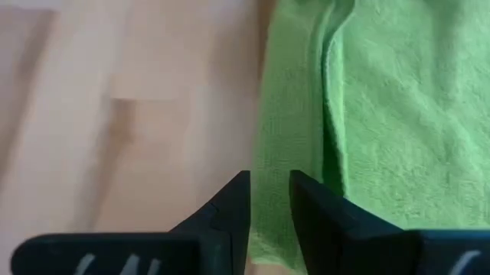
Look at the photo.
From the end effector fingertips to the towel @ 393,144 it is 7.7 cm.
